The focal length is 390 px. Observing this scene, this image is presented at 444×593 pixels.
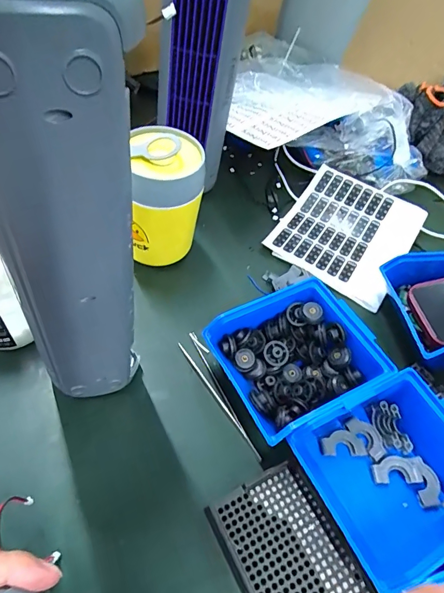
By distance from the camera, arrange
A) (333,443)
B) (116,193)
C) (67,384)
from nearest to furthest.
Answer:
1. (116,193)
2. (67,384)
3. (333,443)

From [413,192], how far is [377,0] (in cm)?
34.2

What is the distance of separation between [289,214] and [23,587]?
486 millimetres

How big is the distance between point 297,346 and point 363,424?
3.63 inches

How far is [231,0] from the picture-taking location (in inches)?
14.49

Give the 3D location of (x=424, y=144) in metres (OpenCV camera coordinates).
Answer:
(0.304, -0.231, 0.621)

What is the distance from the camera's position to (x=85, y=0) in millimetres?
131

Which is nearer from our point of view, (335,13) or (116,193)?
(116,193)

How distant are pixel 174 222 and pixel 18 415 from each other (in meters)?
0.237

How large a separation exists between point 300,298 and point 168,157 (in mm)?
193

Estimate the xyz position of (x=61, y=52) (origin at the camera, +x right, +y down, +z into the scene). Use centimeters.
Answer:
(-5.5, -8.4, 13.2)

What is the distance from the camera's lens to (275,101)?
1.974ft

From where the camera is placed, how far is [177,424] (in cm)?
36.8

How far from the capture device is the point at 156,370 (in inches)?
15.31

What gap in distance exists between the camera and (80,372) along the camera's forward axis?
1.053 feet

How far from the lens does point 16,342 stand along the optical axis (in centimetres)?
36.6

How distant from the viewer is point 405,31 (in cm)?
68.2

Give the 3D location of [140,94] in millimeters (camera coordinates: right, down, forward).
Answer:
(-140, -343, 656)

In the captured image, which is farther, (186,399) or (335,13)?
(335,13)

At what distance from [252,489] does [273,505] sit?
0.068ft

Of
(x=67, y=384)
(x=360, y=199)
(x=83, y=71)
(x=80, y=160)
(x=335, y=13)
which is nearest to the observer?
(x=83, y=71)

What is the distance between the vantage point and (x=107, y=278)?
26.9 centimetres

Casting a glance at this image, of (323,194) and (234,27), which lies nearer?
(234,27)
